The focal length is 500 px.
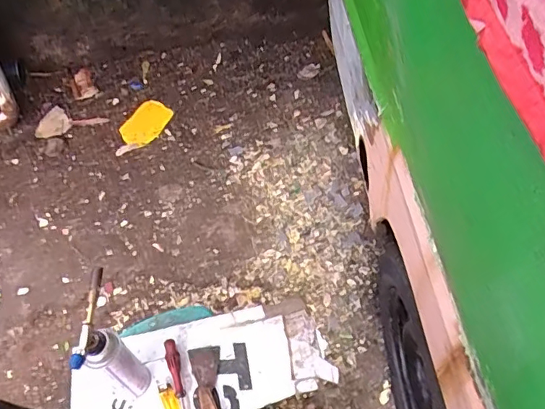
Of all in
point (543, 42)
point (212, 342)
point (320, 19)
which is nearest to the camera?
point (543, 42)

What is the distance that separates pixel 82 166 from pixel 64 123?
200 mm

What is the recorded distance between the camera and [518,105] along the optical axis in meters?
0.35

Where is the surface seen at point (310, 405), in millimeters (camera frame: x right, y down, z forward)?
(94, 501, 1252)

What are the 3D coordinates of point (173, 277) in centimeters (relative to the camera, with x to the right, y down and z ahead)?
(-28.8, 21.4, 146.7)

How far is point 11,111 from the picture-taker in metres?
1.71

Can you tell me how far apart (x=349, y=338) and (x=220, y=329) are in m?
0.52

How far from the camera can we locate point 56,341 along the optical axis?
1.40 metres

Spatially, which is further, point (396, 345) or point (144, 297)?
point (144, 297)

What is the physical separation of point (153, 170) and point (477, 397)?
1.30 metres

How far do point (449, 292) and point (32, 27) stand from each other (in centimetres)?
186.1

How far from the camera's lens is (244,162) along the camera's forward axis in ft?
5.46

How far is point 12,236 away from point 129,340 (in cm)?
82.4

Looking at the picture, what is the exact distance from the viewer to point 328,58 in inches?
75.33

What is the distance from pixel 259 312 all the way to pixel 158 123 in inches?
38.99

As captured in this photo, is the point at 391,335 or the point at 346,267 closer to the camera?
the point at 391,335

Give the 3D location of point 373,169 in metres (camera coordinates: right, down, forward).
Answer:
(0.190, -0.066, 0.948)

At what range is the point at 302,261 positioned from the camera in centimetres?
145.0

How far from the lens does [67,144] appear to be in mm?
1713

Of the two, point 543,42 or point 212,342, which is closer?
point 543,42

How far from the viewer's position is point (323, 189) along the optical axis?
158.1cm

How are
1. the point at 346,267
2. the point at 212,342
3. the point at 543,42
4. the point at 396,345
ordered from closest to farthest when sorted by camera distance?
the point at 543,42 → the point at 212,342 → the point at 396,345 → the point at 346,267

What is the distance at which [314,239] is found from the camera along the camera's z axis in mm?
1486
